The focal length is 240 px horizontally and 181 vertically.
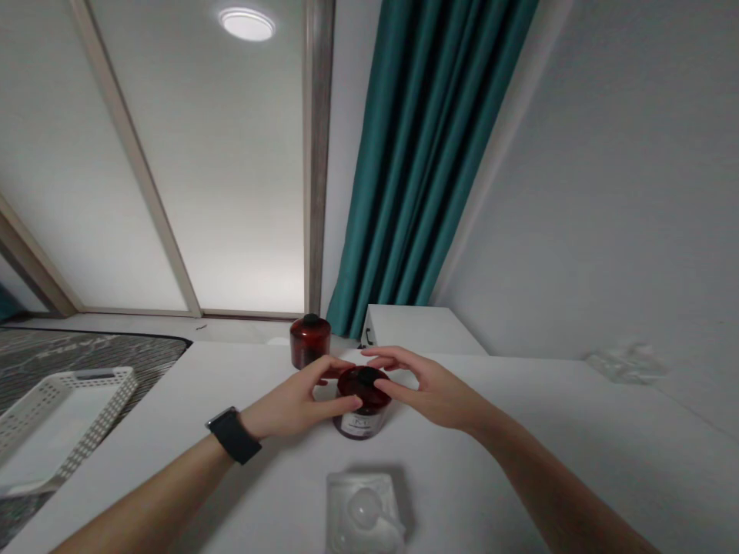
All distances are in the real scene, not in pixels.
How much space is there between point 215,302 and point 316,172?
4.594 ft

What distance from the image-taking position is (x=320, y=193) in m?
1.024

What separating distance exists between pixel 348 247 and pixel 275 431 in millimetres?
951

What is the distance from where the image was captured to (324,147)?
36.46 inches

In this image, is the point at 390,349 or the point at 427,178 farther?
the point at 427,178

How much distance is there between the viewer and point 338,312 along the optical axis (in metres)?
1.347

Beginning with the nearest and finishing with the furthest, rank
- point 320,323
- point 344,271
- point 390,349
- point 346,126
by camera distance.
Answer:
point 390,349
point 320,323
point 346,126
point 344,271

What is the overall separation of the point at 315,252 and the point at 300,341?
0.902m

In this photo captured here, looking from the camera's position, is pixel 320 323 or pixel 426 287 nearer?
pixel 320 323

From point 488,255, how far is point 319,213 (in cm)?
80.4

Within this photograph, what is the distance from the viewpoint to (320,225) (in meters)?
1.128

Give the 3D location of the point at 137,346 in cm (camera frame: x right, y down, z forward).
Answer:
(-72.9, 29.4, 65.4)

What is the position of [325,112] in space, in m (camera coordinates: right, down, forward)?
(-0.161, -0.782, 0.869)

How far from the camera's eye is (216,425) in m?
0.216

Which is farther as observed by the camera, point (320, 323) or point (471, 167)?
point (471, 167)

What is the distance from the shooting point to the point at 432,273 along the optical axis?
1207 millimetres

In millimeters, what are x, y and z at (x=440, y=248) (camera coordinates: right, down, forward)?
(302, -166, 1122)

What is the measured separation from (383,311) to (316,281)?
1.451 ft

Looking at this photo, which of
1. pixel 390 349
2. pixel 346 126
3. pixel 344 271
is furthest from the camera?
pixel 344 271

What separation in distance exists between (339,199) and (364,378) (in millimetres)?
981

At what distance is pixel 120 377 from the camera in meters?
0.508

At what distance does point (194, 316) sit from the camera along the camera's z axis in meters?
1.669

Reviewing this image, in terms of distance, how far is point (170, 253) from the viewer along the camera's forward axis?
127.7 centimetres
